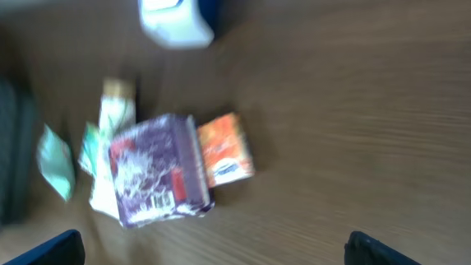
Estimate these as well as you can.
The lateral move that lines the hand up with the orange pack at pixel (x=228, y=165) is 0.7 inches to the right.
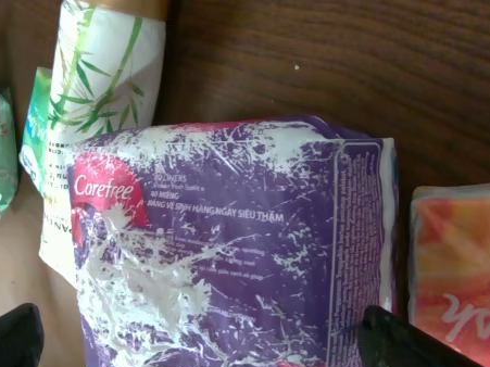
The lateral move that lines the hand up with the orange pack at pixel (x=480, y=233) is 2.9 inches to the right.
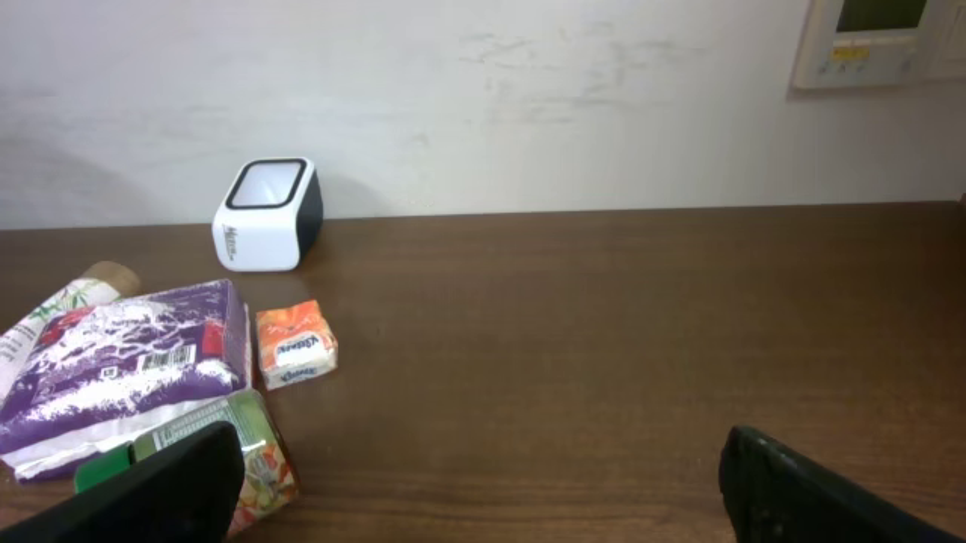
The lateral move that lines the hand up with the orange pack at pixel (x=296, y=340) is 5.5 inches to the left.
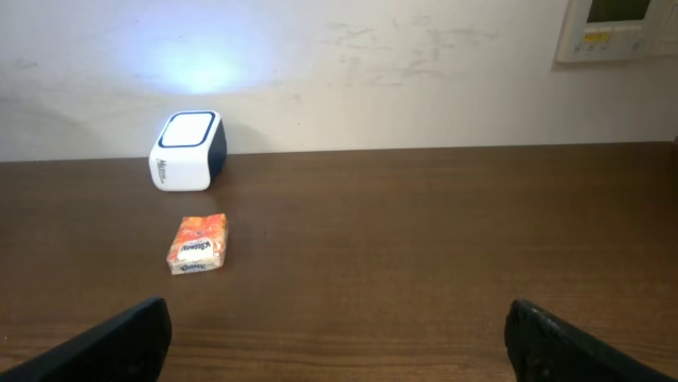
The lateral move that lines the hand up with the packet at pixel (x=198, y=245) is 5.8 inches to the left.
